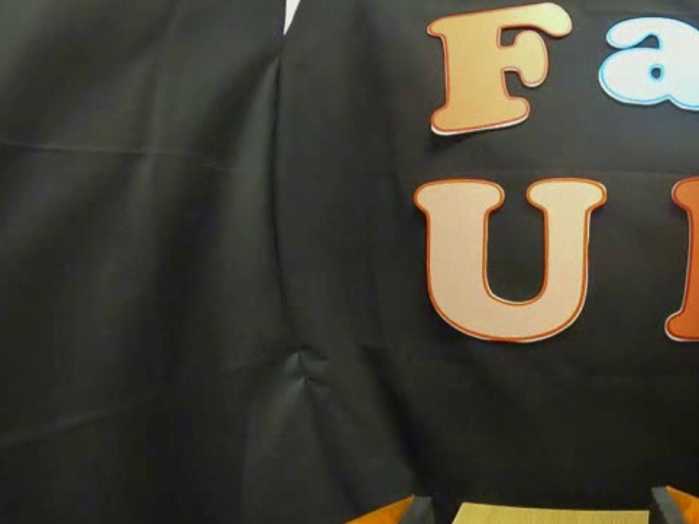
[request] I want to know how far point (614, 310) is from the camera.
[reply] 65.0 cm
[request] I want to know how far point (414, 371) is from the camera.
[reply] 83.3 cm
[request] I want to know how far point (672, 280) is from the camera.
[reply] 60.4 cm
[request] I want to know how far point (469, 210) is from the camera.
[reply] 77.0 cm
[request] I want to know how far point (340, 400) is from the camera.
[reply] 85.5 cm
